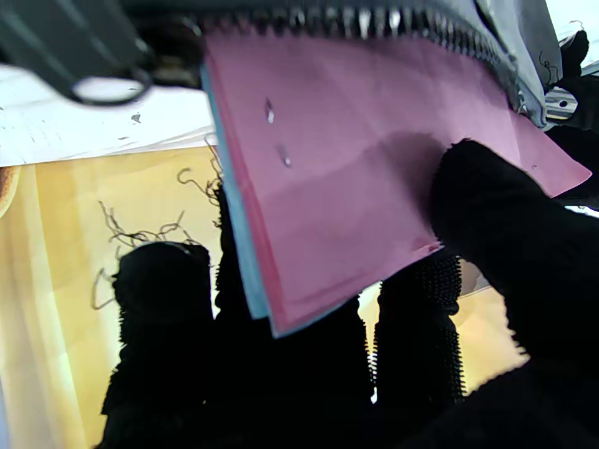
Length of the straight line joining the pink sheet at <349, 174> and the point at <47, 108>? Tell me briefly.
That's roughly 14.1 inches.
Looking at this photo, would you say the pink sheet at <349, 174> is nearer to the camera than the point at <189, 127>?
Yep
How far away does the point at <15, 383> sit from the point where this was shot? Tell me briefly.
Depth: 14.3 inches.
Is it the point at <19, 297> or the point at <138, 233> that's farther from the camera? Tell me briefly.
I'd go with the point at <138, 233>.
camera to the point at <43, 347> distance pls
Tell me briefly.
Its depth is about 15.0 inches.
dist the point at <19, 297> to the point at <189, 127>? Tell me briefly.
Roughly 10.7 inches in a straight line.
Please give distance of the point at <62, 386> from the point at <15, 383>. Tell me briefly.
Around 1.6 inches.
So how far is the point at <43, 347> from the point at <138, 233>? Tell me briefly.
approx 6.3 inches
